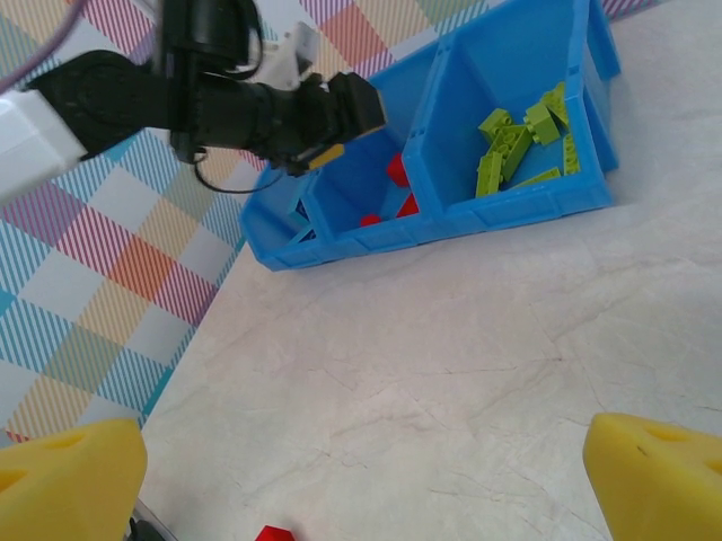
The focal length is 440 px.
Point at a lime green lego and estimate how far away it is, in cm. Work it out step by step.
Location: (500, 117)
Edges: (483, 134), (508, 112)
Apparent size = sqrt((508 - 483)^2 + (134 - 112)^2) = 33 px
True size ≈ 3.7 cm
Distance = focal length * true size / apparent size = 440 * 3.7 / 33 = 49.3 cm
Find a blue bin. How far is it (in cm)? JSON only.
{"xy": [508, 56], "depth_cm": 50.5}
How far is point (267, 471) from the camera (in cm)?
47.7
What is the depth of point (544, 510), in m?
0.292
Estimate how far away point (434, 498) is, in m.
0.344
